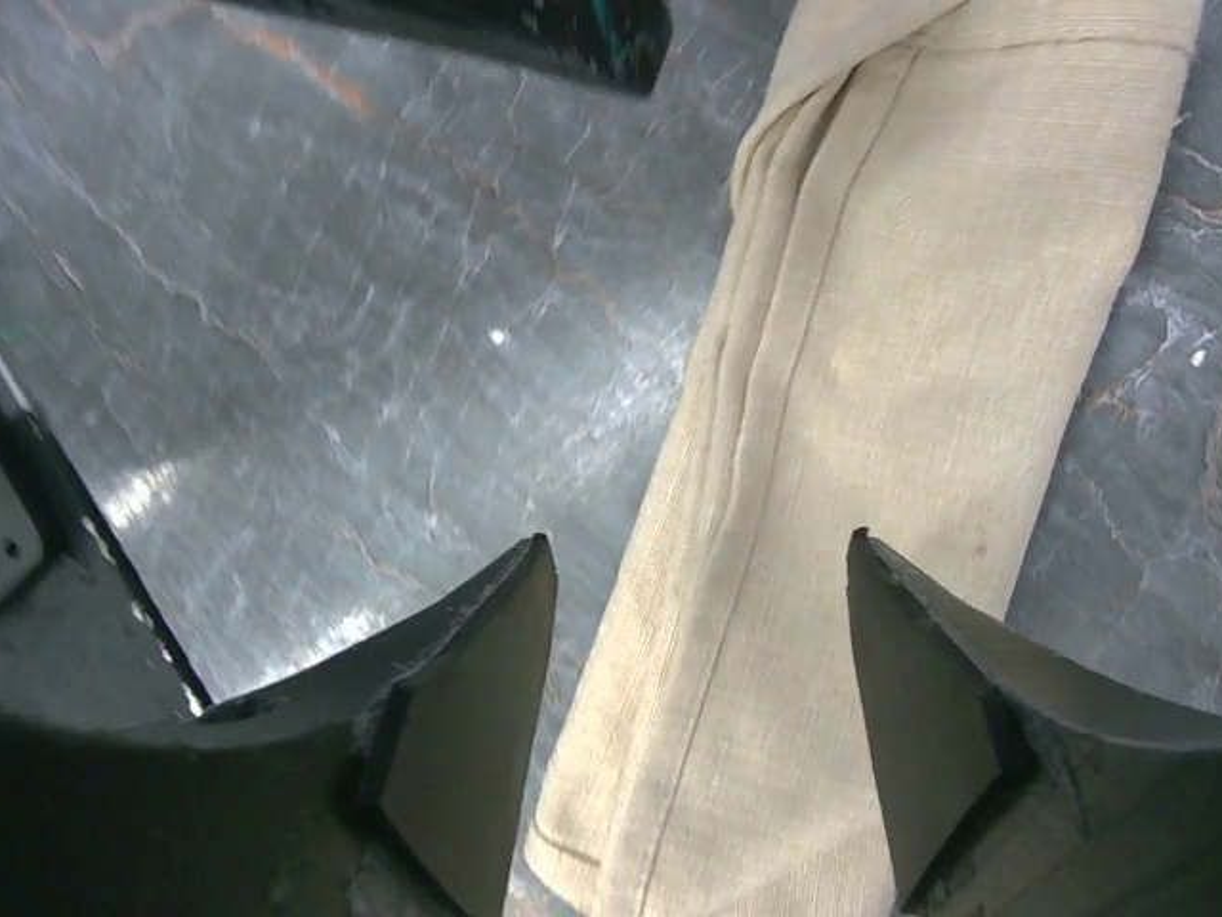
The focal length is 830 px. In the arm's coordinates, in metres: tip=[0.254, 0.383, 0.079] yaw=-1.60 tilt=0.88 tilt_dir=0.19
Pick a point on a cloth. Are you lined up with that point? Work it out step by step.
Cloth: pixel (957, 144)
Going straight down, the gripper lands at: (760, 520)
Offset right in the picture ≈ 0.047 m
Offset up in the picture ≈ 0.085 m
Picture right, in the arm's axes = (cos(yaw), sin(yaw)) = (cos(-1.60), sin(-1.60)) = (-0.029, -1.000)
Picture up, in the arm's axes = (-sin(yaw), cos(yaw)) = (1.000, -0.029)
Move = offset right × picture right + offset up × picture up = 0.047 × (-0.029, -1.000) + 0.085 × (1.000, -0.029) = (0.084, -0.049) m
New position = tip + move = (0.254, 0.383) + (0.084, -0.049) = (0.338, 0.334) m
Distance to move = √(0.084² + (-0.049)²) = 0.097 m
Lined up (within 0.02 m)? 0.097 ≥ 0.02, so no
